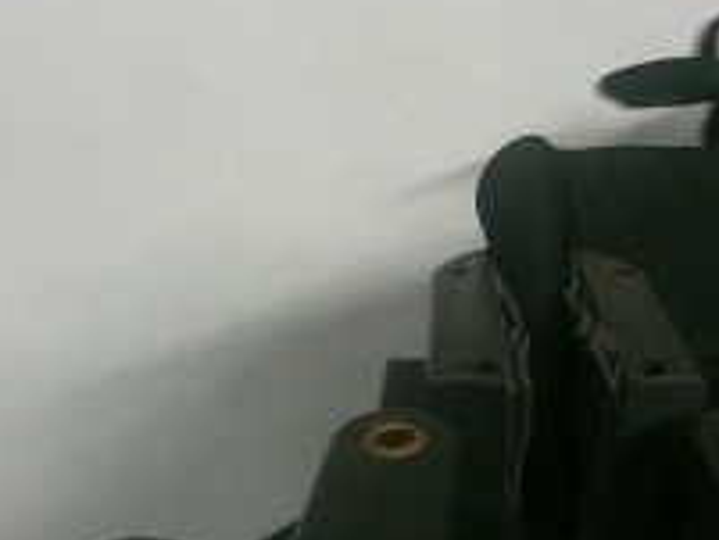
Operator: State how much farther from the camera the point at [380, 348] is than the point at [348, 459]. Give it in cm.
Robot: 12.2 cm.
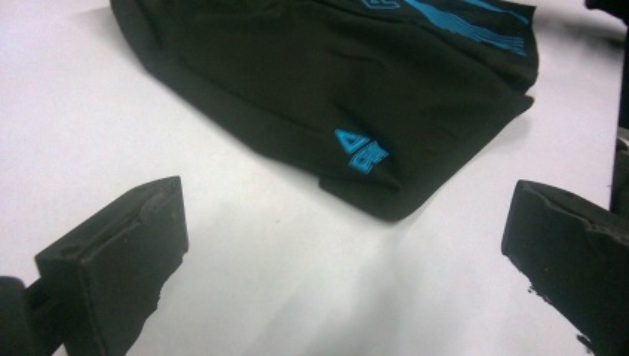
Operator: State how much farther from the camera the point at [395, 183] is than the point at [235, 249]. Give it in cm.
Robot: 2.8 cm.
